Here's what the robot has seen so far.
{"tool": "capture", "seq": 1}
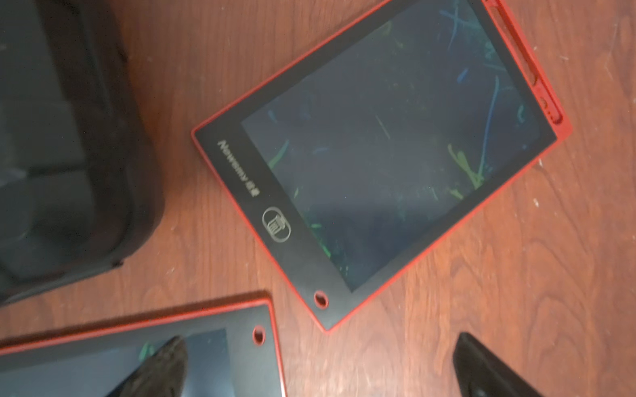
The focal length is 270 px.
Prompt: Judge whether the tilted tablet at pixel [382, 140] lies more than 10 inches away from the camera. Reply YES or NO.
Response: NO

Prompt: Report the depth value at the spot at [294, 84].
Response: 6.6 inches

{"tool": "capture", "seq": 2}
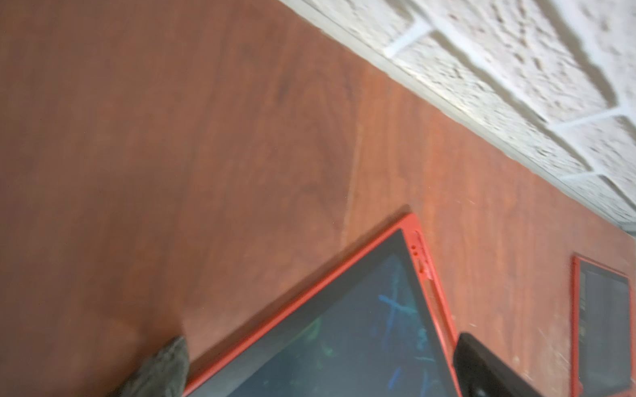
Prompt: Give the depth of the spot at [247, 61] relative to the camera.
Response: 4.6 inches

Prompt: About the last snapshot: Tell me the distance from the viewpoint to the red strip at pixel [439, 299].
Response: 6.7 inches

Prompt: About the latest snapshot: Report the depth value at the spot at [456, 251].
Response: 7.3 inches

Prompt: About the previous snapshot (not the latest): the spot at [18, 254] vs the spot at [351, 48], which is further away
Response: the spot at [351, 48]

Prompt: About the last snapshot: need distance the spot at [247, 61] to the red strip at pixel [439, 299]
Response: 6.5 inches

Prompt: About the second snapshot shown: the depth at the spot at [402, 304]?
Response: 6.0 inches

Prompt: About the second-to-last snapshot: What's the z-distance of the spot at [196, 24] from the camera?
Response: 6.3 inches

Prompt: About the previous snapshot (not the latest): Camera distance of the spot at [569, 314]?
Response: 7.7 inches

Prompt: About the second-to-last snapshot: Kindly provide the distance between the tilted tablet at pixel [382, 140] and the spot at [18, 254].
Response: 6.8 inches

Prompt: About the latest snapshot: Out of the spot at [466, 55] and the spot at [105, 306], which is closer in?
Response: the spot at [105, 306]

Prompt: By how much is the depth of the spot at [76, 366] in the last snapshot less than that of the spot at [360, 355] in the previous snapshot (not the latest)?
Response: 3.7 inches

